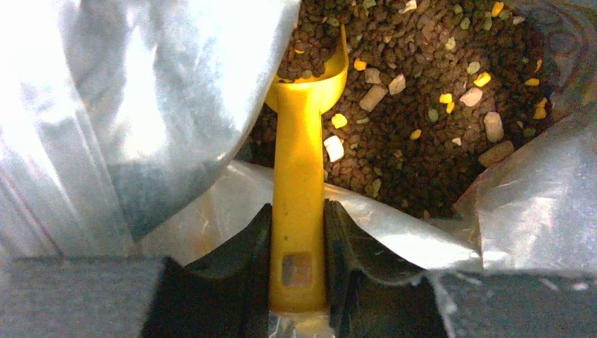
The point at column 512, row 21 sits 20.9 cm from the camera.
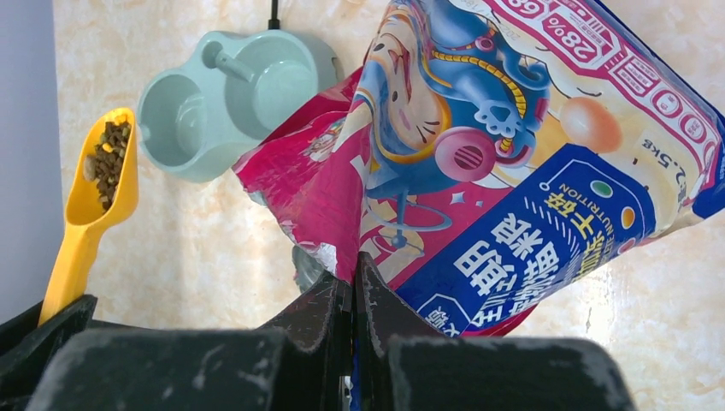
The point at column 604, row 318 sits 37.2 cm from the camera.
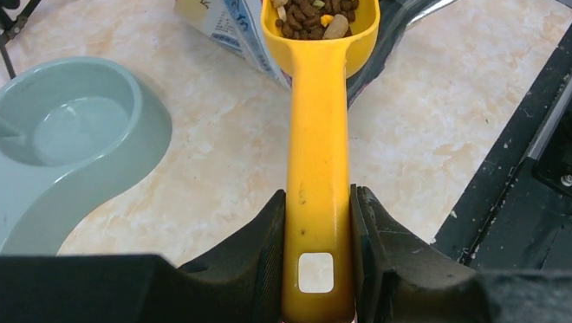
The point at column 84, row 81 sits 41.6 cm from the camera.
